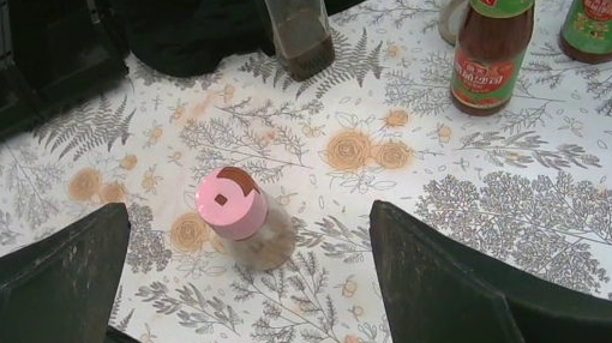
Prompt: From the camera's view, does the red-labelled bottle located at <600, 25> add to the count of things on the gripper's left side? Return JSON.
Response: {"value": "no"}

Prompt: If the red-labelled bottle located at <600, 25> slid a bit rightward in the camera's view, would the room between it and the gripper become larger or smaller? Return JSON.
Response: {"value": "larger"}

